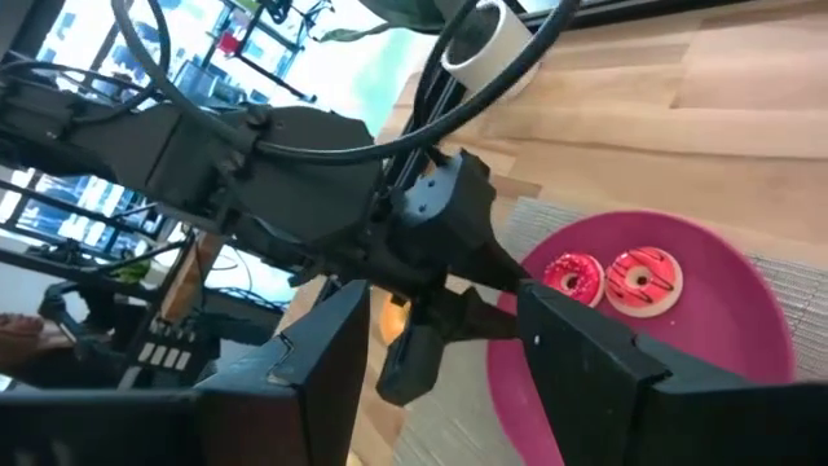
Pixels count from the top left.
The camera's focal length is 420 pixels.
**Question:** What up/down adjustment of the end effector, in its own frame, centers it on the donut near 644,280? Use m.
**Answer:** Go 0.07 metres down.

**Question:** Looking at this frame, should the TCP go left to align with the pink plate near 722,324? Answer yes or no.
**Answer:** No

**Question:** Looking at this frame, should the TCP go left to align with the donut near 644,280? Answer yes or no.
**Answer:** No

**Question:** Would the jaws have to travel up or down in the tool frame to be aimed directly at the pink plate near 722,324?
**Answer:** The gripper should go down.

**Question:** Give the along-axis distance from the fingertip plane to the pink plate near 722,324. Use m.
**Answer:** Around 0.12 metres forward.

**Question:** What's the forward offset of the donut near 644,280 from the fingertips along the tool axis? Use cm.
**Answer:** Roughly 16 centimetres.

